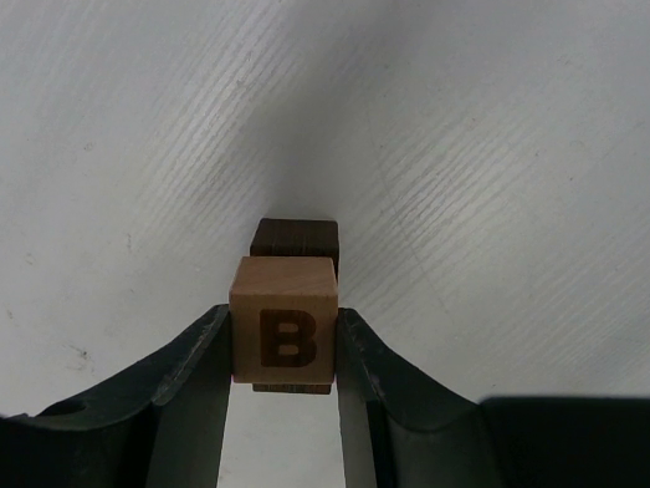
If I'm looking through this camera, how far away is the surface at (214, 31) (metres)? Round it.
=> 0.16 m
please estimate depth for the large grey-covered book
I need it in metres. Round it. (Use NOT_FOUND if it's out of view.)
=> NOT_FOUND
